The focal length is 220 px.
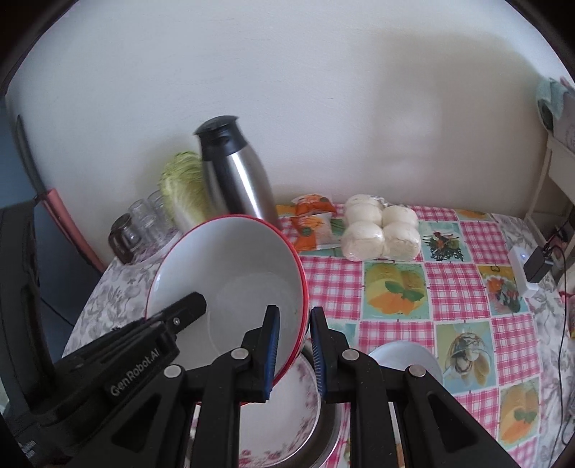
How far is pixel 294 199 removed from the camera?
529 millimetres

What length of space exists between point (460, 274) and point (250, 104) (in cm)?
56.1

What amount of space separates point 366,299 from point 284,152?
37.5cm

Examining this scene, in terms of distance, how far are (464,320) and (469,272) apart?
0.353 ft

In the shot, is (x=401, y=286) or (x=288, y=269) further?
(x=401, y=286)

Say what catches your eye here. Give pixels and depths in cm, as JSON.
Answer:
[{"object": "counter", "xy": [464, 277], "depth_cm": 31.7}]

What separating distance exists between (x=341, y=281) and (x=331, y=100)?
1.210 feet

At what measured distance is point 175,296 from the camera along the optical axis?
5.83 inches

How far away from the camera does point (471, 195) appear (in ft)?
1.425

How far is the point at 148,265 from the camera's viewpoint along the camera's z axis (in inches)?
19.88

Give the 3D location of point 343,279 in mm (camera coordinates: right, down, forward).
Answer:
(90, 44, 374)

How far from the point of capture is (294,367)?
25.1cm

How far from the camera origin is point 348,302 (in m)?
0.343

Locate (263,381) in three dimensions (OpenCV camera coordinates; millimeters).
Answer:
(-10, 44, 67)

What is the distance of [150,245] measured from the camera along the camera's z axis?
528 mm

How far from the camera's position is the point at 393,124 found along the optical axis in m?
0.383

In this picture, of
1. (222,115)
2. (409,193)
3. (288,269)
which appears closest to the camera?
(288,269)

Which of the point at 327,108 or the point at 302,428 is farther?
the point at 327,108
